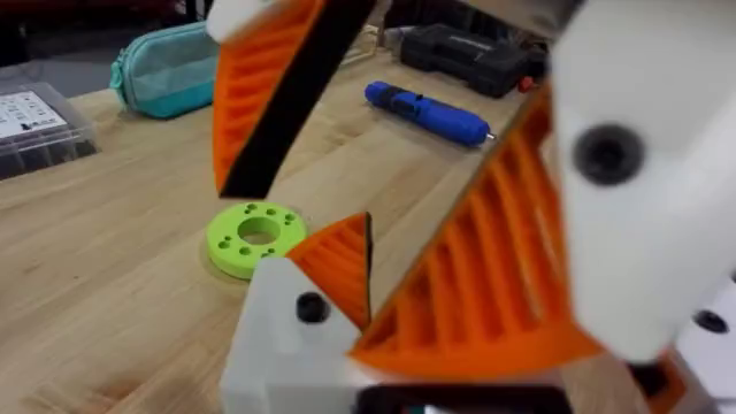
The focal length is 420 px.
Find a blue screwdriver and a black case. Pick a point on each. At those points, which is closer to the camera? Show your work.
Blue screwdriver: at (455, 124), depth ≈ 61.3 cm
Black case: at (487, 62), depth ≈ 79.1 cm
Comparison: 61.3 < 79.1
Closer: blue screwdriver
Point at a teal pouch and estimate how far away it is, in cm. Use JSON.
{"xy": [165, 67], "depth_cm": 53.5}
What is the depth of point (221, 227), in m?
0.38
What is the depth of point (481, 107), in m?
0.76
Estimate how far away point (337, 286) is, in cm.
15.2
